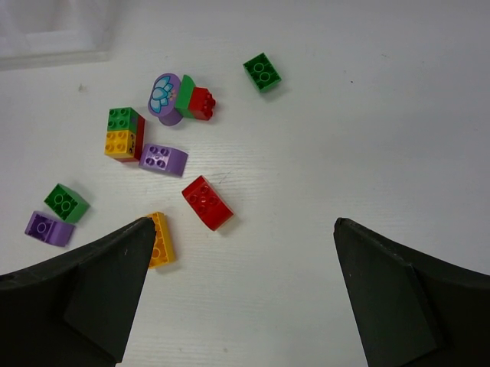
Input: If the small purple brick located at (48,229) tows the curved purple brick located at (165,88) behind it, which way is the pair heading in the image, right or left?
Output: left
Input: Which direction, left or right from the camera's perspective, does the green brick located at (69,206) travel if someone pushes it directly away from the curved purple brick located at (165,88)?
Output: left
Input: To drag a cursor across this photo from the green brick located at (69,206) to the orange-yellow brick located at (162,256), which way would you move the mouse, left or right?
Output: right
Input: In the camera image, is it false that the orange-yellow brick located at (162,256) isn't on the small purple brick located at (48,229)'s right?
Output: yes
Input: Trimming the picture strip by strip from its top, does the small purple brick located at (48,229) survive longer than the curved purple brick located at (165,88)?
Output: yes
